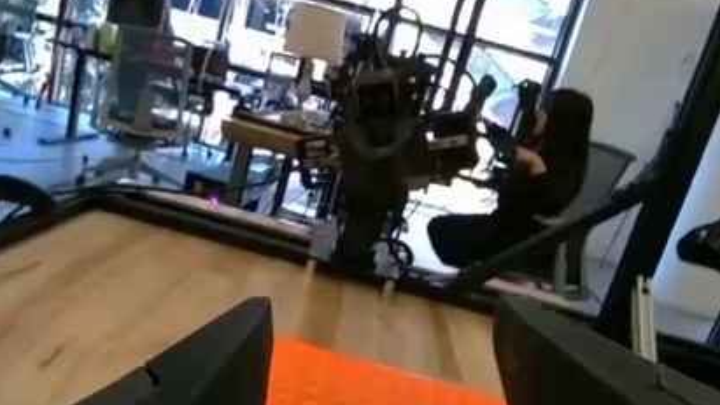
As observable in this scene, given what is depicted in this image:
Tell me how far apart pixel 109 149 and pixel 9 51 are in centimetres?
130.4

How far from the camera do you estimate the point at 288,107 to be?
2689 mm

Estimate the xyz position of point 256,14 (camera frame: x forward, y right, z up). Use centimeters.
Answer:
(440.2, -80.3, 144.4)

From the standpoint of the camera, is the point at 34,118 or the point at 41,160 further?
the point at 34,118

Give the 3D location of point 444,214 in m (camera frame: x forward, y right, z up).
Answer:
(3.209, 0.466, -0.071)

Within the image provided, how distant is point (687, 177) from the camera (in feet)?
2.404

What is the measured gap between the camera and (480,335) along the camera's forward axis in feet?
2.282

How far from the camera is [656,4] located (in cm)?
409.6

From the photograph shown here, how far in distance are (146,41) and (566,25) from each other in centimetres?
305.4

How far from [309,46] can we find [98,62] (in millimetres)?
2282

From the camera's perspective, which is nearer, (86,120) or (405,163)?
(405,163)

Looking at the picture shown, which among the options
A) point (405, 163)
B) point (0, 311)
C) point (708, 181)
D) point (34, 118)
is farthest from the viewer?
point (34, 118)

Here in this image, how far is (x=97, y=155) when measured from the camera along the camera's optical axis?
13.328 ft

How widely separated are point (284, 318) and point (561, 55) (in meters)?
4.278

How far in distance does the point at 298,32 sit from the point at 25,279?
2.316 metres

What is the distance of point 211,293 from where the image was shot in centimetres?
59.9

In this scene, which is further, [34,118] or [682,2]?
[34,118]

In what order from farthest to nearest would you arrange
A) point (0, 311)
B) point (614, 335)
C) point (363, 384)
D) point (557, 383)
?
1. point (614, 335)
2. point (0, 311)
3. point (363, 384)
4. point (557, 383)

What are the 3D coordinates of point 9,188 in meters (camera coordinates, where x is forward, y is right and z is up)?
(0.636, -0.405, 0.016)

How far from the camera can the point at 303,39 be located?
8.709ft

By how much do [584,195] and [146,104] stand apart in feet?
8.956

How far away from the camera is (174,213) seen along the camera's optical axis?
78.7 cm

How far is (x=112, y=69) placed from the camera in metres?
3.666
